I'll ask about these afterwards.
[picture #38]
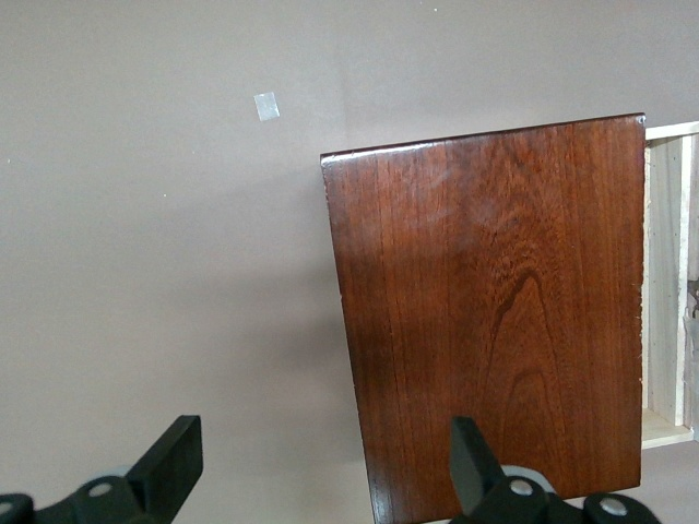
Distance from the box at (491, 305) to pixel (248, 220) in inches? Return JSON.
{"value_in": 12.5}
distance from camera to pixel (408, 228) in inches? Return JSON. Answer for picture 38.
{"value_in": 13.1}
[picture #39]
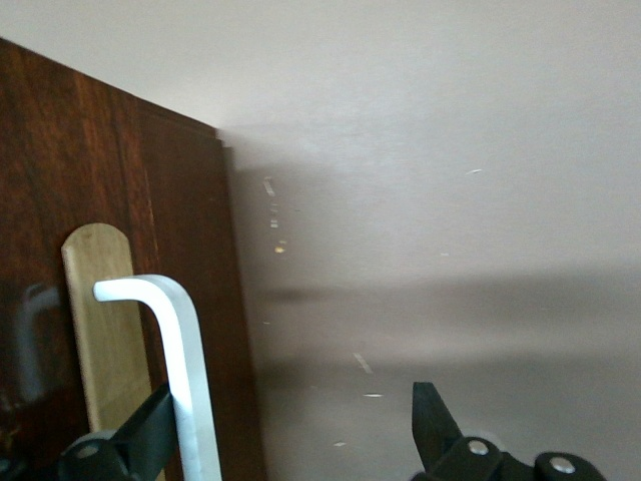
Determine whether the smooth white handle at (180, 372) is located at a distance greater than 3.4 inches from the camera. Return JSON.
{"value": true}
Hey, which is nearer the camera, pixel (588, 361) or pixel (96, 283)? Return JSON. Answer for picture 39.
{"value": "pixel (96, 283)"}
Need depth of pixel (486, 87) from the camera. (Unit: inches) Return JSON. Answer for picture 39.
{"value_in": 9.3}
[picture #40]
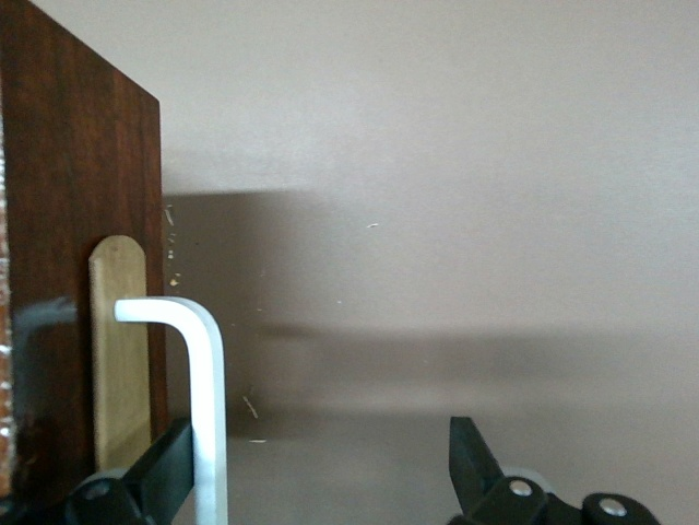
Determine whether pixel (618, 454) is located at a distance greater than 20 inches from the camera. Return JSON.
{"value": false}
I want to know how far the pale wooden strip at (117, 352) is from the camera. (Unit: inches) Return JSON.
{"value_in": 5.6}
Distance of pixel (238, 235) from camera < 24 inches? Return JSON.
{"value": true}
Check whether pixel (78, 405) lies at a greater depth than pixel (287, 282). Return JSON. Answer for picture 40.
{"value": false}
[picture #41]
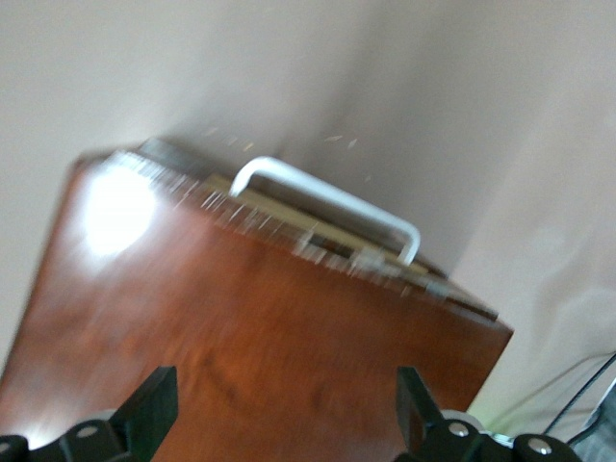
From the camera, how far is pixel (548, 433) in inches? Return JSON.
{"value_in": 25.9}
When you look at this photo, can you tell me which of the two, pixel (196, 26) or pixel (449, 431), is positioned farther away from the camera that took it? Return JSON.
{"value": "pixel (196, 26)"}
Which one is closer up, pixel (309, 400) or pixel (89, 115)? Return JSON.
{"value": "pixel (309, 400)"}
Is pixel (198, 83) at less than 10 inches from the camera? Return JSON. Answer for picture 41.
{"value": false}
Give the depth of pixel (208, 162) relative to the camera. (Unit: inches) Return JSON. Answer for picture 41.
{"value_in": 16.8}
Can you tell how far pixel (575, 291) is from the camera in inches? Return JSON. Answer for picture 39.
{"value_in": 9.2}
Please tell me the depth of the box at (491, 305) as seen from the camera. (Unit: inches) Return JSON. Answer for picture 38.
{"value_in": 13.8}
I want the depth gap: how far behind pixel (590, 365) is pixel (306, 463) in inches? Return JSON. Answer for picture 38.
{"value_in": 9.4}
